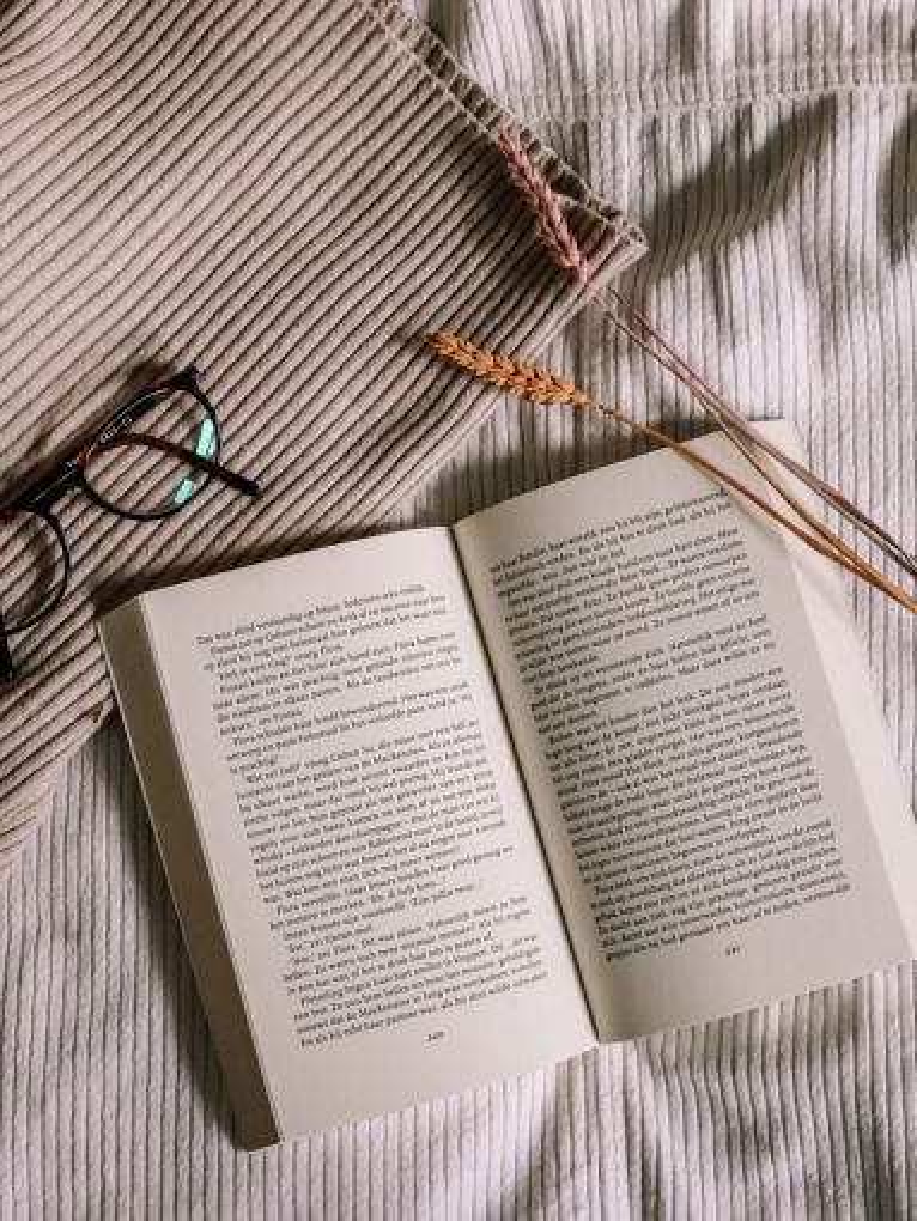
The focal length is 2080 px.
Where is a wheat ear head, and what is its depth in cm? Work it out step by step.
Pixel: (508, 372)
Edge pixels: (427, 338), (587, 403)
Apparent span = sqrt((587 - 427)**2 + (403 - 338)**2) = 173 px
Real span ~ 6.3 cm
Distance from the camera = focal length * real span / apparent span = 2080 * 6.3 / 173 = 75.7 cm
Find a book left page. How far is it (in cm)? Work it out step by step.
Pixel: (357, 827)
Edge pixels: (276, 563), (439, 1090)
Apparent span = sqrt((439 - 276)**2 + (1090 - 563)**2) = 552 px
Real span ~ 20.1 cm
Distance from the camera = focal length * real span / apparent span = 2080 * 20.1 / 552 = 75.7 cm
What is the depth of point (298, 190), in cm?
78.1
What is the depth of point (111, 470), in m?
0.764
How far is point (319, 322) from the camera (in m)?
0.778
